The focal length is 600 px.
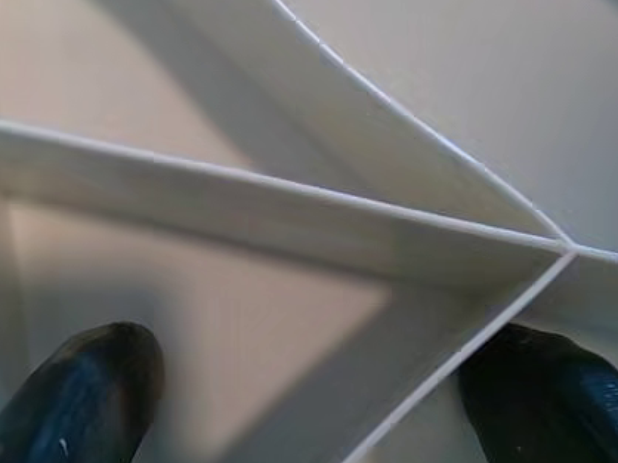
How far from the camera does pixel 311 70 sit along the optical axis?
10.6 centimetres

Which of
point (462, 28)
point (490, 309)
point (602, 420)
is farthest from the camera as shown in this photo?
point (462, 28)

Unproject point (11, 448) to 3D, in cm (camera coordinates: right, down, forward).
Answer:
(-3.0, 2.2, 5.7)

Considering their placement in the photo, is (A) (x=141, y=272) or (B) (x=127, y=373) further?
(A) (x=141, y=272)

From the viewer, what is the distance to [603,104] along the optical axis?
0.12m

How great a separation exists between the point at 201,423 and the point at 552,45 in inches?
3.83

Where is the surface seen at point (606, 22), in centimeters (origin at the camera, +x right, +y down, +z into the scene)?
(5.8, -4.0, 12.5)

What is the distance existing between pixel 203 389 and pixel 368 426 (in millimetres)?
29

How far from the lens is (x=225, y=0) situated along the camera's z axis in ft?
0.36

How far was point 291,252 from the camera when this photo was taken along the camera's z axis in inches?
4.10

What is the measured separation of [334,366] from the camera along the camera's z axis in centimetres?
10.1

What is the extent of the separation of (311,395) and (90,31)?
8.4cm

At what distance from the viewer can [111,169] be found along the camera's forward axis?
94 millimetres

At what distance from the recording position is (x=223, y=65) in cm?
11.6

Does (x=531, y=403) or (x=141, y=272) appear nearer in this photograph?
(x=531, y=403)

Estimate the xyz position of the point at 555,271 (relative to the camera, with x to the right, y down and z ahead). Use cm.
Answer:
(3.4, 0.6, 8.6)

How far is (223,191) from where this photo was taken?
9.5cm

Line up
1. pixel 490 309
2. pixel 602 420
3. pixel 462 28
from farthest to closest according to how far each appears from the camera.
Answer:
pixel 462 28, pixel 490 309, pixel 602 420

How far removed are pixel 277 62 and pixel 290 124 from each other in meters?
0.01

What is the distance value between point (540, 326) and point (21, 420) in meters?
0.08

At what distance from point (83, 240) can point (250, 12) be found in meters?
0.05

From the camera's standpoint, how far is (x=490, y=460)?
3.46 inches

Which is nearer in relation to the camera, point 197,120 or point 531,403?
point 531,403
